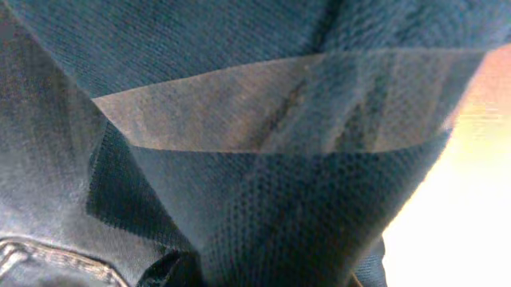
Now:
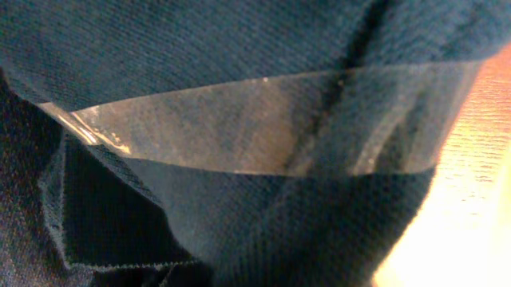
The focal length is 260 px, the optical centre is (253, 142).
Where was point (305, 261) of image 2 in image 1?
on the gripper
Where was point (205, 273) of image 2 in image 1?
on the gripper
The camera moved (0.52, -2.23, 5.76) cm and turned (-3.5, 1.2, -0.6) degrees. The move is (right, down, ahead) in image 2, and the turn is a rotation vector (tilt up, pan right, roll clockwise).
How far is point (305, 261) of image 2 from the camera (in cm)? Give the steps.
Same point in image 1: it moves with the camera, so can't triangulate
Depth by eye ≈ 5.9 cm
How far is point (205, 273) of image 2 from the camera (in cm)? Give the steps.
Same point in image 1: it moves with the camera, so can't triangulate
Depth by eye ≈ 6.8 cm
